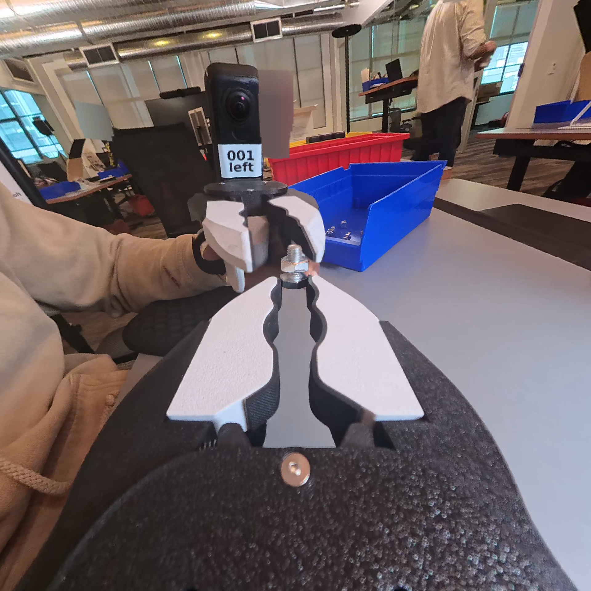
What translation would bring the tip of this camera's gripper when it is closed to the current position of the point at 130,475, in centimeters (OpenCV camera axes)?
(-3.4, 4.6, -9.2)

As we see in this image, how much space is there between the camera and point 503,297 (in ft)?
0.941

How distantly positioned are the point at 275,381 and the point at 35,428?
0.236m

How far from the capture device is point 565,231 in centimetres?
38.8

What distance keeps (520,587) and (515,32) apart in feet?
24.261

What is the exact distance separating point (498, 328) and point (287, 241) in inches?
9.10

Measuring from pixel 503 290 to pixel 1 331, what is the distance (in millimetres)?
511

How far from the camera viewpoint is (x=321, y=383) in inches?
2.82

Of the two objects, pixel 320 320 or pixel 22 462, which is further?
pixel 22 462

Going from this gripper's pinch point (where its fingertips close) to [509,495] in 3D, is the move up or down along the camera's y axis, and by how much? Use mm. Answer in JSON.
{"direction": "down", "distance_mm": 48}

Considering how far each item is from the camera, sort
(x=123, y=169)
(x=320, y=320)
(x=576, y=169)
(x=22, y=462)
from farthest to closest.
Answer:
(x=123, y=169) > (x=576, y=169) > (x=22, y=462) > (x=320, y=320)

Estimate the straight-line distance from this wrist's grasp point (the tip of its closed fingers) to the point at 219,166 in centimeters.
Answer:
15.5

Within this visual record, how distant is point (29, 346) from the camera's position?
23.8 centimetres

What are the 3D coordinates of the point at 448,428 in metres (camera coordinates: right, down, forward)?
(0.037, 0.032, 0.060)

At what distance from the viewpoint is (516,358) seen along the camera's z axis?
220 mm

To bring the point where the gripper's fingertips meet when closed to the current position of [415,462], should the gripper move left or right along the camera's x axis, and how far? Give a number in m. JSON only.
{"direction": "right", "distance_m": 0.025}

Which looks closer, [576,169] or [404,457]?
[404,457]

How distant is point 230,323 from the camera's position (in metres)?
0.094

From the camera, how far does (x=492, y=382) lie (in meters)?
0.205

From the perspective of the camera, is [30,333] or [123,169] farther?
[123,169]

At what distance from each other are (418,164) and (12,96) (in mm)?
7650

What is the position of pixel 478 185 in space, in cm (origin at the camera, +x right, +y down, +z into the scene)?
(47.0, -28.2, 63.8)

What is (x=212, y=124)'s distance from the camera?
20.3 centimetres

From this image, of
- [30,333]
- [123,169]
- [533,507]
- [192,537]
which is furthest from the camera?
[123,169]

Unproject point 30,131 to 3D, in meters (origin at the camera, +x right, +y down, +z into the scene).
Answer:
(-5.100, -3.158, 4.769)

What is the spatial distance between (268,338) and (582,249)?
1.582 ft

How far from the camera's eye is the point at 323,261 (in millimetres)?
415
